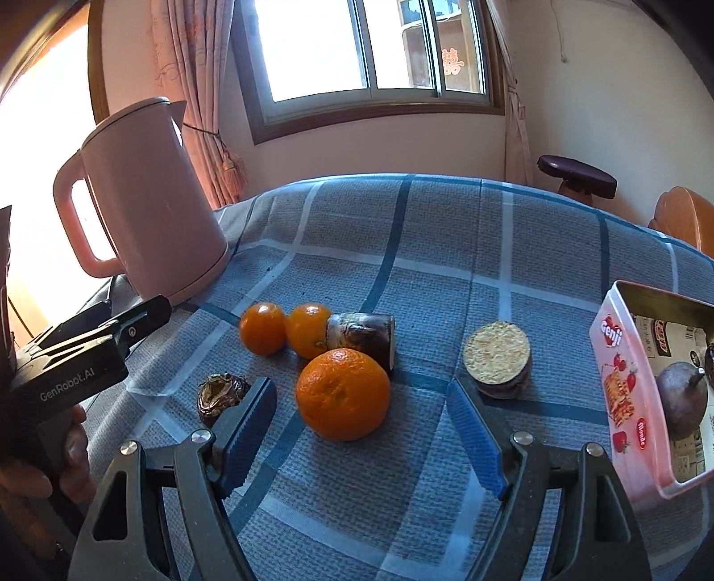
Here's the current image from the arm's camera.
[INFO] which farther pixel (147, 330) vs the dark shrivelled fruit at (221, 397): The dark shrivelled fruit at (221, 397)
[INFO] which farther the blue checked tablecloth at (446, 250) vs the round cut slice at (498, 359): The blue checked tablecloth
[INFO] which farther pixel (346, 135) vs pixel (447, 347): Pixel (346, 135)
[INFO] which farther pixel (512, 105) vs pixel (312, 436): Pixel (512, 105)
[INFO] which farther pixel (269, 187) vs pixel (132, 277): Pixel (269, 187)
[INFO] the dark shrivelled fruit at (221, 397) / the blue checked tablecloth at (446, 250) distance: 0.211 metres
